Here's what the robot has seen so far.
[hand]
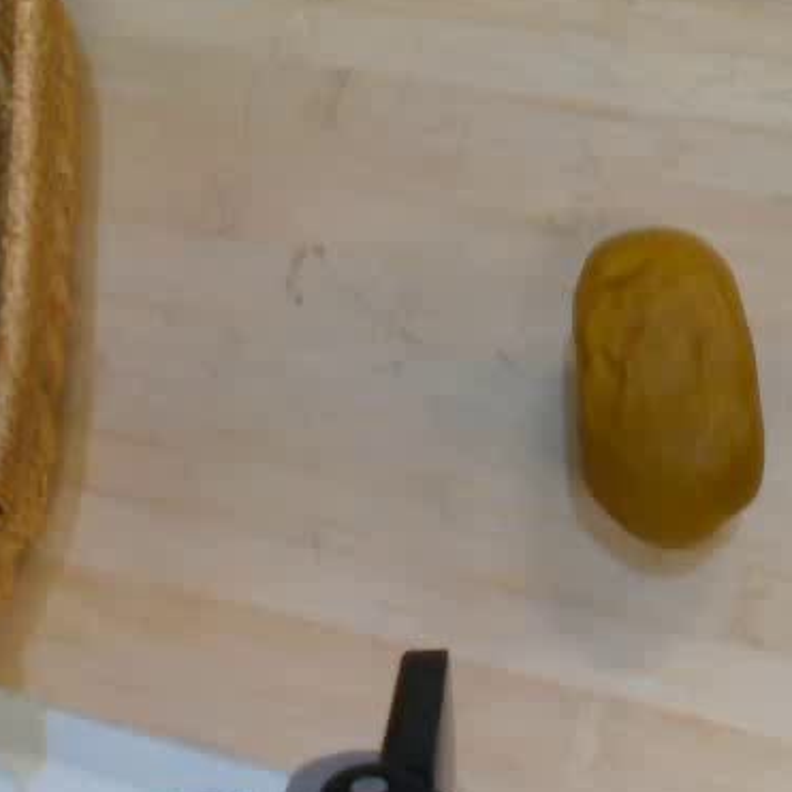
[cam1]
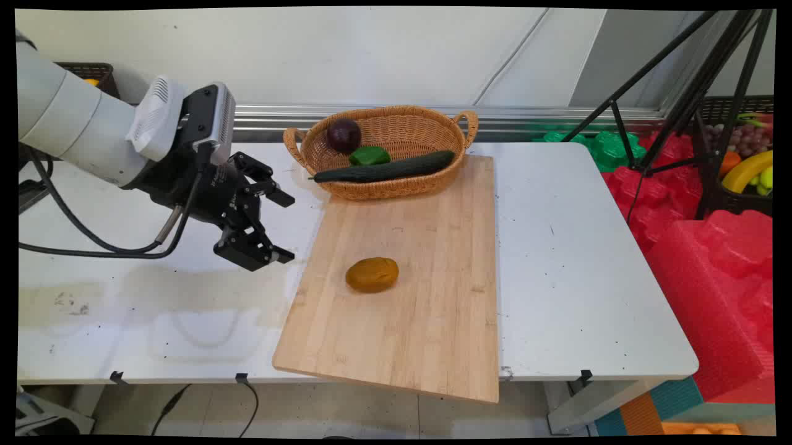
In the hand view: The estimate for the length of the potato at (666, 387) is 0.093 meters.
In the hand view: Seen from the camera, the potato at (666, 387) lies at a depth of 0.351 meters.
